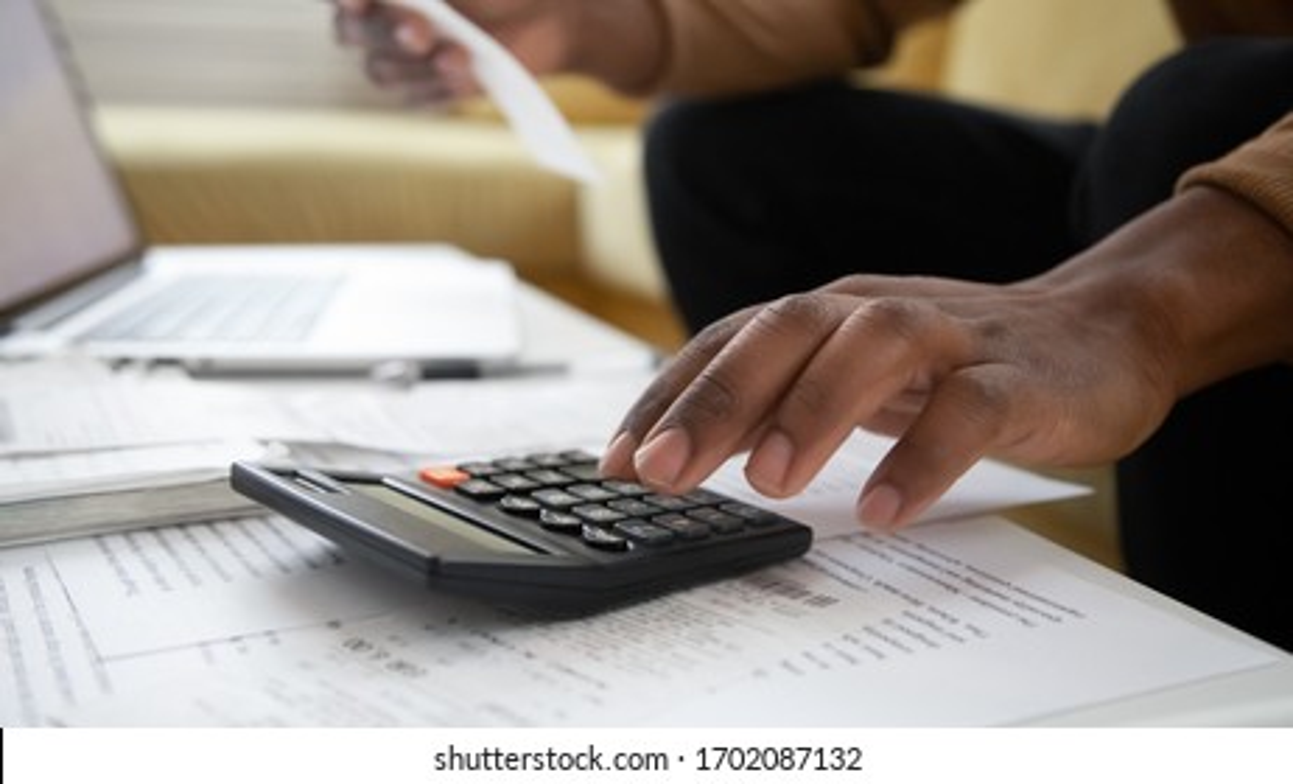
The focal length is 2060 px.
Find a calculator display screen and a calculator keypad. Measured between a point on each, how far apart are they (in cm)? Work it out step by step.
Calculator display screen: at (437, 519), depth ≈ 65.2 cm
Calculator keypad: at (594, 502), depth ≈ 67.4 cm
Offset across the image ≈ 4.9 cm
Depth offset = 67.4 - 65.2 = 2.2 cm
Total distance = sqrt(offset across the image^2 + depth offset^2) = sqrt(4.9^2 + 2.2^2) = 5.4 cm
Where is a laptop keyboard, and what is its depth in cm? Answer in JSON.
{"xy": [225, 309], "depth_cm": 111.4}
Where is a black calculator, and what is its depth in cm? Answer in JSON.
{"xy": [527, 530], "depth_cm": 64.8}
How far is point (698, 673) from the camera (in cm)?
58.6
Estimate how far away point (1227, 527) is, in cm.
86.0
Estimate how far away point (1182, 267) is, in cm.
74.6
